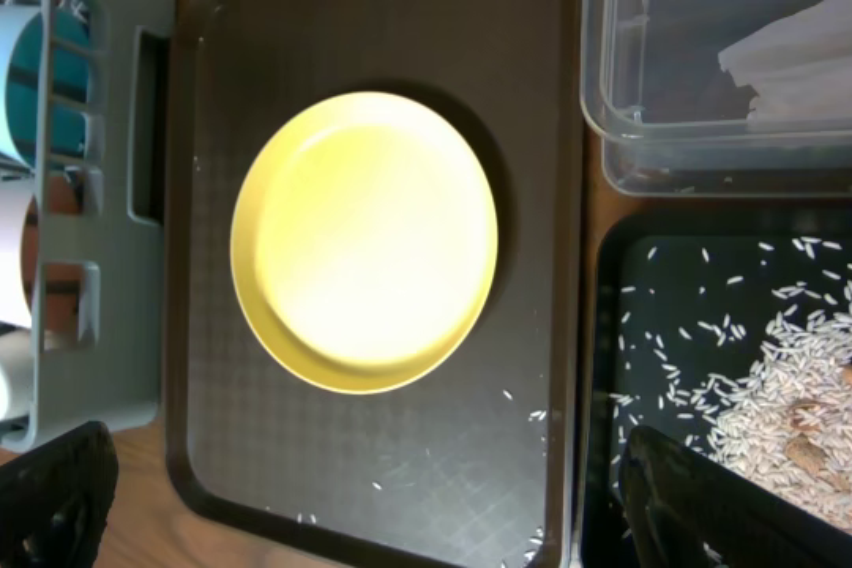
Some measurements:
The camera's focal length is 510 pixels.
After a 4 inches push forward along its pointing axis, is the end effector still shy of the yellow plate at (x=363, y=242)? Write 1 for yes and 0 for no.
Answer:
1
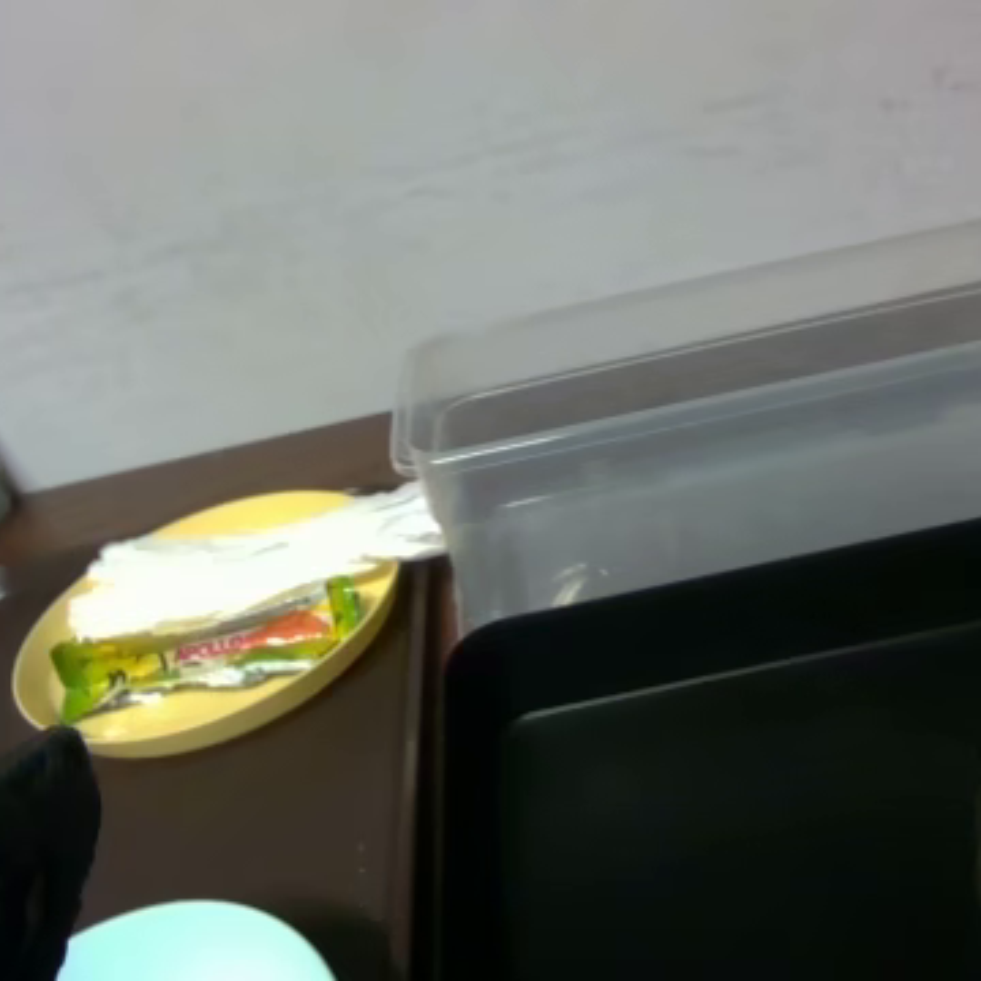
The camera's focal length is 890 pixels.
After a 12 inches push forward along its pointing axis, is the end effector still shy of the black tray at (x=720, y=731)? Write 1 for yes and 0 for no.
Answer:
0
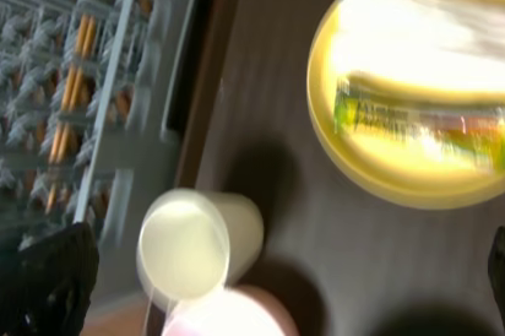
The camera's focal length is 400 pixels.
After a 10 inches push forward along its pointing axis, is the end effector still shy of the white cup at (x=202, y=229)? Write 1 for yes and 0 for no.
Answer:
0
